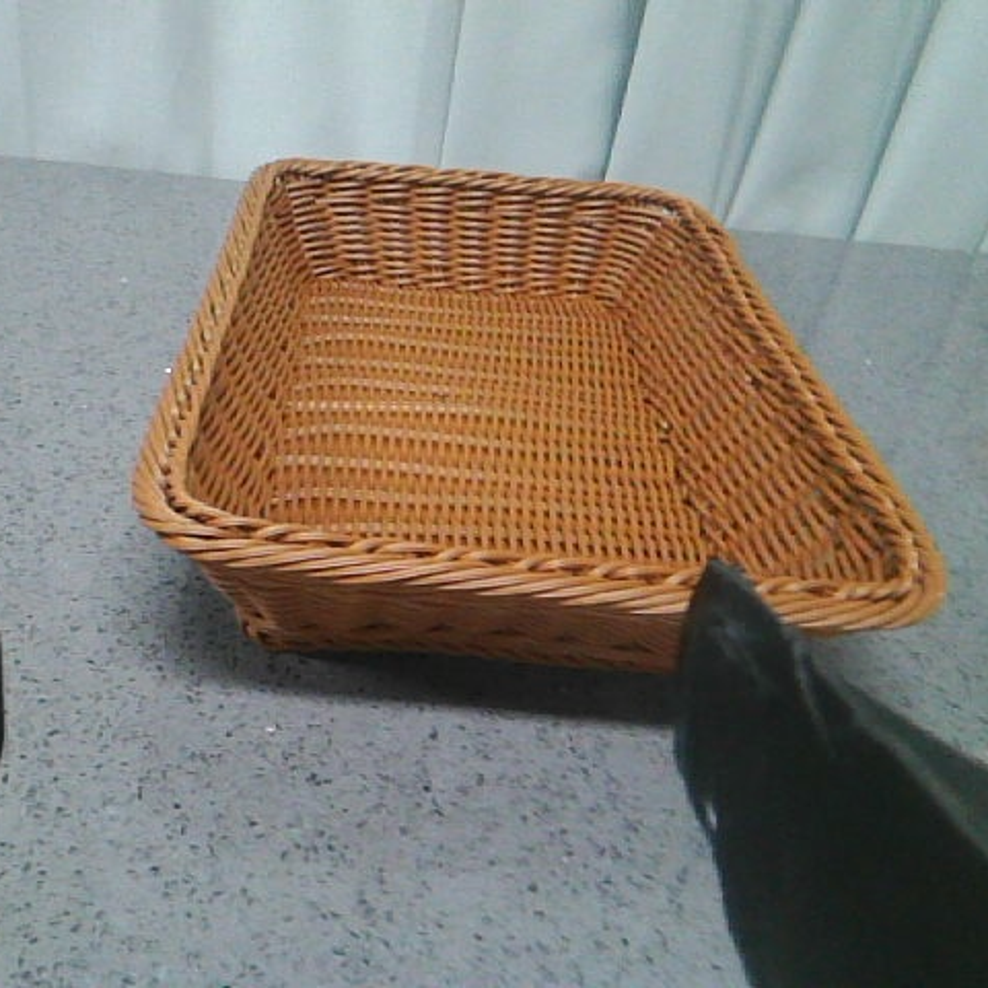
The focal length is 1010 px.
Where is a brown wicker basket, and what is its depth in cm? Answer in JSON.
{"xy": [532, 597], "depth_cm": 27.5}
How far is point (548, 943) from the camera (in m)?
0.258
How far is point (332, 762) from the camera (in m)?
0.297
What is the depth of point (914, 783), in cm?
7.1
